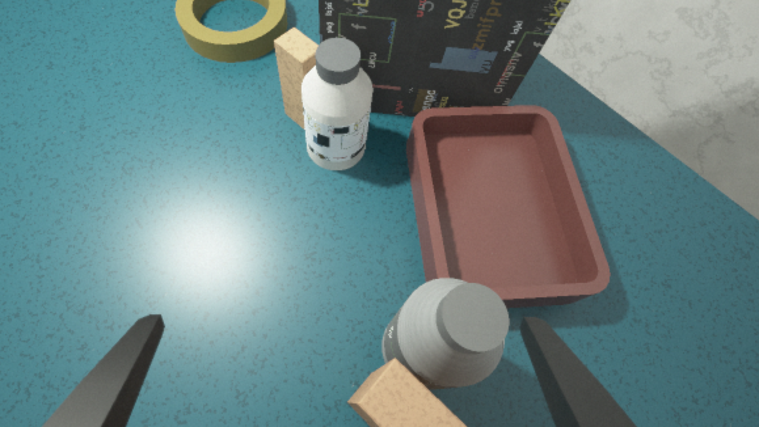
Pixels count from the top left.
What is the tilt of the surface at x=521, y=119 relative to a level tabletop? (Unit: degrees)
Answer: 89 deg
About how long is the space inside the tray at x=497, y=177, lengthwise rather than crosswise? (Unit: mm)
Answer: 146 mm
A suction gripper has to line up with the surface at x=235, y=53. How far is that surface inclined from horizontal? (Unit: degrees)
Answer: 90 deg
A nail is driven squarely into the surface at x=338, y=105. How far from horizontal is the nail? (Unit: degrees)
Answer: 31 deg
